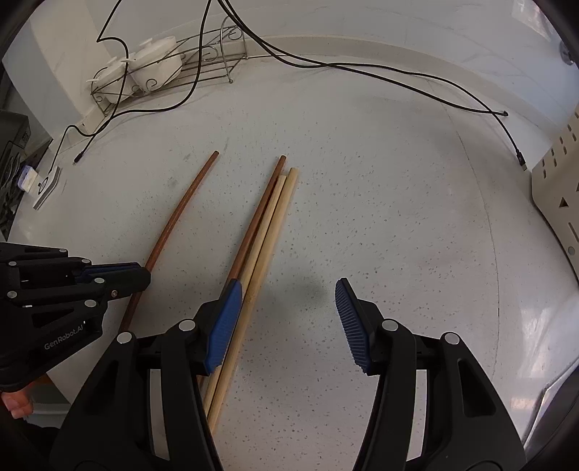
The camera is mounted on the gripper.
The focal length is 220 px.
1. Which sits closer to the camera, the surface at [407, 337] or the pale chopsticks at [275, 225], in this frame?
The surface at [407, 337] is closest.
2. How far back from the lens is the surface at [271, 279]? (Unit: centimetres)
14.9 cm from the camera.
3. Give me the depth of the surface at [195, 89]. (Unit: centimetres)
27.7 cm from the camera.
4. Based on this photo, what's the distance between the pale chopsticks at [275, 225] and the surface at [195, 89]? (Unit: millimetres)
Somewhere around 281 mm.
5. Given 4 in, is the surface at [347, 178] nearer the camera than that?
No.
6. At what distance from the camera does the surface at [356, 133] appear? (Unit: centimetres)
The camera is 20.0 cm from the surface at [356, 133].
